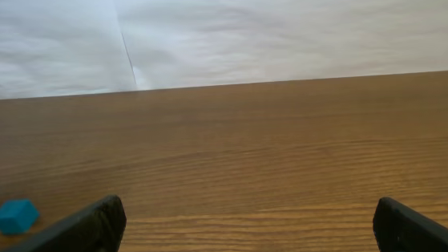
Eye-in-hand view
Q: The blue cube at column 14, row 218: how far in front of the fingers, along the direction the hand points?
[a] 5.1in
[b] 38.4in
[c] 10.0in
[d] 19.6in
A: a
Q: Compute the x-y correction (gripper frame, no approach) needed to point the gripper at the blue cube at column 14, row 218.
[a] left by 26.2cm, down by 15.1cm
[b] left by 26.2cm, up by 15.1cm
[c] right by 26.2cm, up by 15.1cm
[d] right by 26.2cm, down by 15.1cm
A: a
